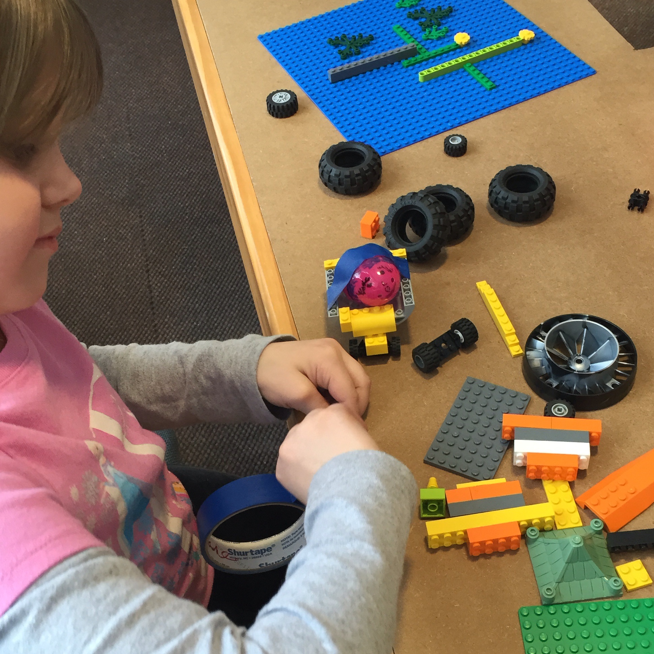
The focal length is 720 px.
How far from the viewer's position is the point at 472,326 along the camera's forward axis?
0.72 m

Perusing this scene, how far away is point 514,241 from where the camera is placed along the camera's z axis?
0.81 meters

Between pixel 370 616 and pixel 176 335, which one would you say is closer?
pixel 370 616

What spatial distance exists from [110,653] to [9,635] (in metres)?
0.06

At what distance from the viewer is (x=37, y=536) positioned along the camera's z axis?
1.46 ft

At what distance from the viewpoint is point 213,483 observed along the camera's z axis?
878 mm

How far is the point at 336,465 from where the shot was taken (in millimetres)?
558

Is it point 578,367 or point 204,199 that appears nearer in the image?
point 578,367

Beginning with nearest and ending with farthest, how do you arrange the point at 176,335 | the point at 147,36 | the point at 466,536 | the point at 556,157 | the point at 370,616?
the point at 370,616 → the point at 466,536 → the point at 556,157 → the point at 176,335 → the point at 147,36

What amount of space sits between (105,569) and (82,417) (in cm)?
23

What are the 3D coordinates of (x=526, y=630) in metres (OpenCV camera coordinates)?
(0.15, 0.23, 0.53)

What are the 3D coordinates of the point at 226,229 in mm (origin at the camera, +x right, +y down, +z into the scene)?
(-265, -257, 1925)

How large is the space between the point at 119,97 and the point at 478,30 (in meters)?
1.56

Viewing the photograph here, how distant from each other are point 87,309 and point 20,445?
1.31 metres

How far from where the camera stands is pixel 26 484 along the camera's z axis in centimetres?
49

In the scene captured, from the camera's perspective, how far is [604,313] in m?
0.73

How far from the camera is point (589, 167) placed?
0.86 metres

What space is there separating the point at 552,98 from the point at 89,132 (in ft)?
5.35

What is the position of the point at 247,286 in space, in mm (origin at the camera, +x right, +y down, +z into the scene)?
(-197, -99, 1797)

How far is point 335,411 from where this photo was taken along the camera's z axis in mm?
621

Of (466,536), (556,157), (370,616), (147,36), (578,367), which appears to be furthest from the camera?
(147,36)

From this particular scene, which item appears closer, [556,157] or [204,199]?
[556,157]

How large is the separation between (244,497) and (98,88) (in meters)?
0.40
